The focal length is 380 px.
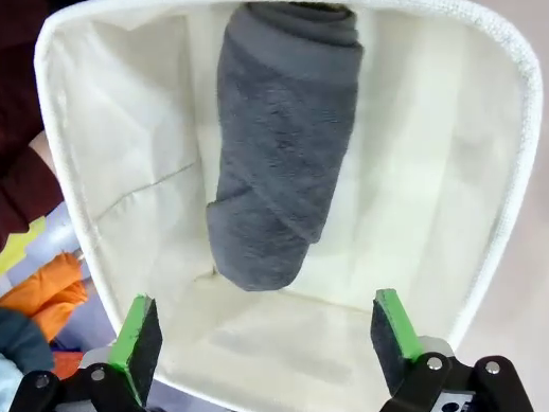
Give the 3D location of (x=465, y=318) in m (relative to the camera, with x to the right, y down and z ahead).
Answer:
(0.084, 0.050, 0.150)

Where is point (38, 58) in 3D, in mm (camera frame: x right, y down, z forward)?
(-114, -71, 152)

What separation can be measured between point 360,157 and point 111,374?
22.4 cm

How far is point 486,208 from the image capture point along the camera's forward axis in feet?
0.470

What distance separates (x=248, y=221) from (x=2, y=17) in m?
0.324

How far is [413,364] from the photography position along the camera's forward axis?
9.9cm

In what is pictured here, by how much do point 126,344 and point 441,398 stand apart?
0.303 feet

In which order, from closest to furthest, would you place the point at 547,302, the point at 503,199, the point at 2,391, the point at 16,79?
the point at 503,199, the point at 547,302, the point at 16,79, the point at 2,391

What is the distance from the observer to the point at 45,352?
126.3 cm

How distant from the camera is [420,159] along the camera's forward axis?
257 mm

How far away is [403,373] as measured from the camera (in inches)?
3.95

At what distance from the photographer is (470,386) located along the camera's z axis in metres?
0.088

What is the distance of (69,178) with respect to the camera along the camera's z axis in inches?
7.44

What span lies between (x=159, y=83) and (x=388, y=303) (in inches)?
7.71

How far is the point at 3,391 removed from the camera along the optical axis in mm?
994

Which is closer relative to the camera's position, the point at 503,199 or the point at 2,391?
the point at 503,199

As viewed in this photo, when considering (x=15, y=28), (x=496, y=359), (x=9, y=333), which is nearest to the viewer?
(x=496, y=359)

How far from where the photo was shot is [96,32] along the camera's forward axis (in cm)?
17.6

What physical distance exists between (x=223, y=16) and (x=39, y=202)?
32.6cm

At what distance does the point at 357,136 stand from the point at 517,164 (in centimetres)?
15.9

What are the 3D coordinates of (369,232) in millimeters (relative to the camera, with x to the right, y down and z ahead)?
(76, 21, 302)

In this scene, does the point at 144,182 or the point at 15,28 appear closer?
the point at 144,182

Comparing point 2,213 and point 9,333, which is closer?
point 2,213
